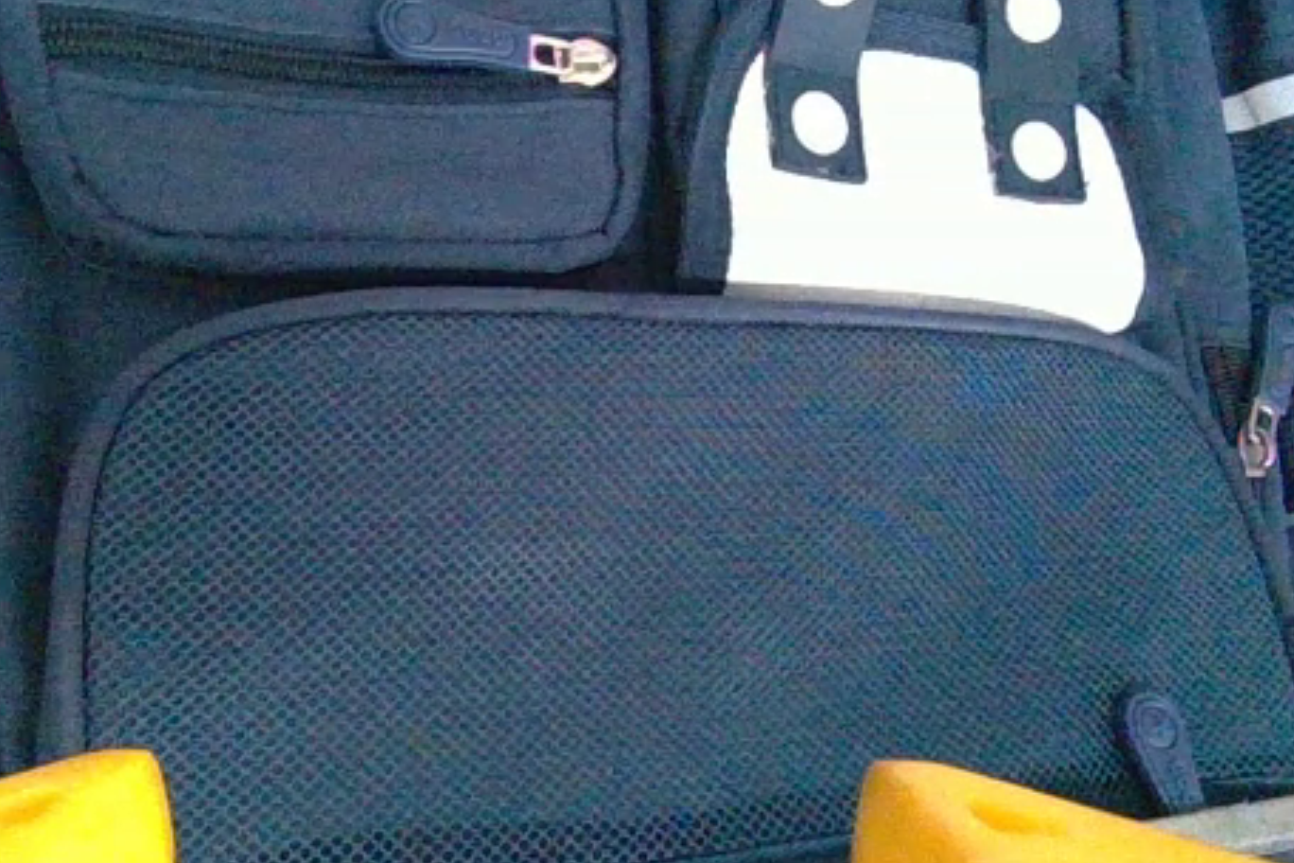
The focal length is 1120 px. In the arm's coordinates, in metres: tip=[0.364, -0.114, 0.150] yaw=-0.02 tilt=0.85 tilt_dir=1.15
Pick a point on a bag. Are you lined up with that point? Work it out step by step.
Bag: pixel (526, 296)
Where the gripper would land if it went straight down: (284, 789)
Error right in the image ≈ 0.036 m
Error up in the image ≈ 0.084 m
Image right, in the arm's axes = (cos(yaw), sin(yaw)) = (cos(-0.02), sin(-0.02)) = (1.000, -0.020)
Image up, in the arm's axes = (-sin(yaw), cos(yaw)) = (0.020, 1.000)
Move = error right * image right + error up * image up = 0.036 * (1.000, -0.020) + 0.084 * (0.020, 1.000) = (0.038, 0.083) m
Target = tip + move = (0.364, -0.114) + (0.038, 0.083) = (0.402, -0.031) m
Length of the move = sqrt(0.038^2 + 0.083^2) = 0.091 m
Lined up (within 0.02 m)? 0.091 >= 0.02, so no
